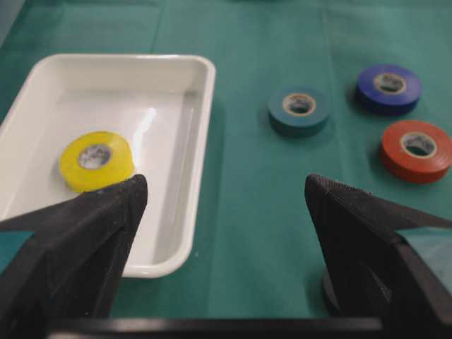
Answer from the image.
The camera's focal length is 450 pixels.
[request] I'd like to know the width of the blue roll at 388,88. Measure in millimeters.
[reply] roughly 73 millimeters
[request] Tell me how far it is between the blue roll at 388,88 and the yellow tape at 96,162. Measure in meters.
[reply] 0.36 meters
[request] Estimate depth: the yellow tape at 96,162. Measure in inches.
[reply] It's roughly 19 inches from the lens.
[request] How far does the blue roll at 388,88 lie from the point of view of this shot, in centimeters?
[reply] It's 55 centimeters away.
